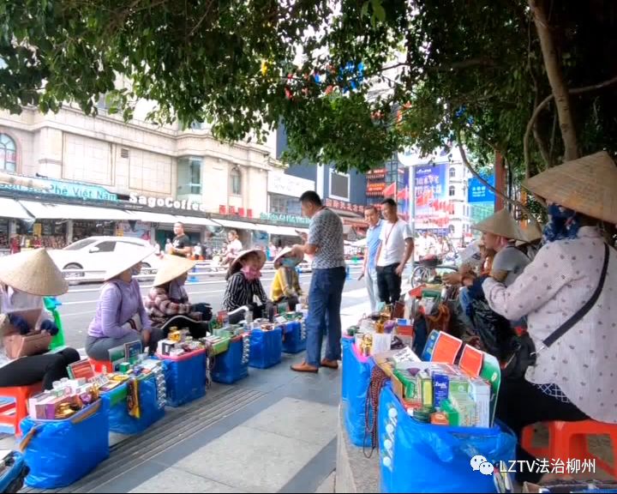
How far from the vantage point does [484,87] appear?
19.4 feet

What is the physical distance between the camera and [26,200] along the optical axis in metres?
17.9

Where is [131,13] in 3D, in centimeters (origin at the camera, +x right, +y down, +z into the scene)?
(-157, -207, 398)

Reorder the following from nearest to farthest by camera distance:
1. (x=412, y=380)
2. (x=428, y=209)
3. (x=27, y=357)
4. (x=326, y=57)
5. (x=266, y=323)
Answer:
(x=412, y=380), (x=27, y=357), (x=266, y=323), (x=326, y=57), (x=428, y=209)

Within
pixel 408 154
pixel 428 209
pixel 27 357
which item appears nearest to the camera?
pixel 27 357

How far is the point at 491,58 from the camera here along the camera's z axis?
207 inches

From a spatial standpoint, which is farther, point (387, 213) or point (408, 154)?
point (408, 154)

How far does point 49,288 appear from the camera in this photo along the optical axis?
332cm

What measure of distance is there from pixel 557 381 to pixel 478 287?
1.09 m

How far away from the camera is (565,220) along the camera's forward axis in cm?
226

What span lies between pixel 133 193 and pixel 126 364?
24.6m

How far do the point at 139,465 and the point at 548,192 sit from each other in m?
2.64

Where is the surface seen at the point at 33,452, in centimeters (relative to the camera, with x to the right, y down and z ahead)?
(-150, 112, 246)

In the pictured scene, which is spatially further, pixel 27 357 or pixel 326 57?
pixel 326 57

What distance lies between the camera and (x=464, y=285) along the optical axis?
11.2ft

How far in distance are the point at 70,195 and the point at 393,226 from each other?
1801cm

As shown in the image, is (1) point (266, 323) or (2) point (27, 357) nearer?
(2) point (27, 357)

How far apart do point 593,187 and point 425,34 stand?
417 centimetres

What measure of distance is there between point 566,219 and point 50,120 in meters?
24.3

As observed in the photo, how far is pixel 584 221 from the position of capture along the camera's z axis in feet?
7.30

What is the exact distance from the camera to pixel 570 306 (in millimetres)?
2025

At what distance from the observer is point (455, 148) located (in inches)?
356

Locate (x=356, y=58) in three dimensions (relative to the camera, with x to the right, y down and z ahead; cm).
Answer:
(63, -244, 585)
